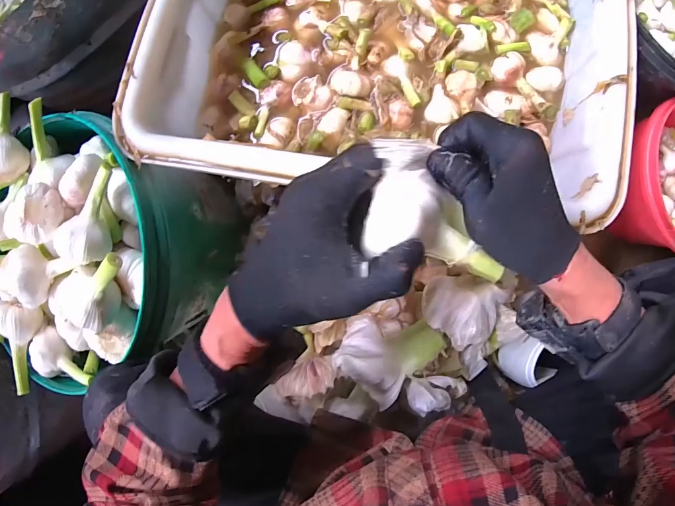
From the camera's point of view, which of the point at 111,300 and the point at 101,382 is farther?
the point at 111,300

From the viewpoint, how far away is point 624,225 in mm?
516

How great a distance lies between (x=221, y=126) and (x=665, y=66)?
22.24 inches

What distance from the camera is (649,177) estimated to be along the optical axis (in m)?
0.418

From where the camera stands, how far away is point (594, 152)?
31.7 centimetres

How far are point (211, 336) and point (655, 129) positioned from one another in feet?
1.875

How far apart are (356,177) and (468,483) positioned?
0.671 ft

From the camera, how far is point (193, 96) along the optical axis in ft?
1.444

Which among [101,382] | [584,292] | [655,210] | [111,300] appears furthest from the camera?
[655,210]

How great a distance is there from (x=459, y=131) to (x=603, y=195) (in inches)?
6.76

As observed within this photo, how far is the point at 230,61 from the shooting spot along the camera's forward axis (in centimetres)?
45.5

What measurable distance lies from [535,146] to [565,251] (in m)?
0.066

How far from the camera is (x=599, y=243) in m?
0.607

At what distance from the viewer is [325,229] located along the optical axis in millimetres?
216

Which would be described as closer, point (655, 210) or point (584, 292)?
point (584, 292)

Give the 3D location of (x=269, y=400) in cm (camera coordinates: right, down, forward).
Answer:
(-8.7, 18.1, 47.2)

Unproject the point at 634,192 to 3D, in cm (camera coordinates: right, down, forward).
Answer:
(41.9, -8.3, 46.1)

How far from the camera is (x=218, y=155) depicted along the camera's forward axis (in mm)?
336

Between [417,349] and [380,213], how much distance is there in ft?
0.765

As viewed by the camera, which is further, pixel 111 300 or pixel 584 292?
pixel 111 300

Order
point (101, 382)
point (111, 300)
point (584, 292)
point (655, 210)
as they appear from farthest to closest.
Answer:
point (655, 210) → point (111, 300) → point (101, 382) → point (584, 292)

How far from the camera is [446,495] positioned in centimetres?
21.9

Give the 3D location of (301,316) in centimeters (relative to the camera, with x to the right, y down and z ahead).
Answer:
(-2.0, 3.5, 22.0)
